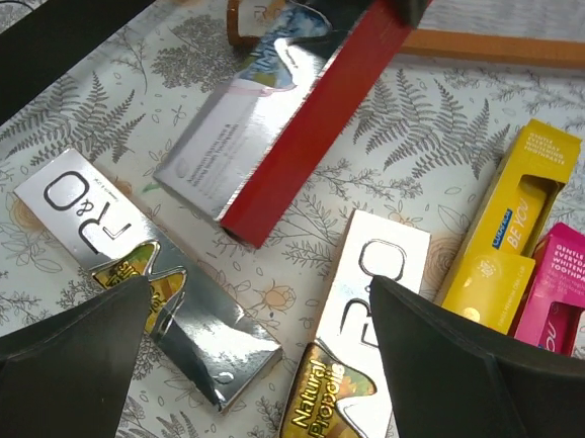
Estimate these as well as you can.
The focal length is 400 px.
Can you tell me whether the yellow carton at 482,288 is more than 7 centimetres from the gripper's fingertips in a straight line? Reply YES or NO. YES
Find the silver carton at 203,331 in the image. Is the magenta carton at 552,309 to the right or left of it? Right
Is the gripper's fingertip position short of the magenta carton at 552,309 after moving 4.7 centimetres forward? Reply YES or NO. NO
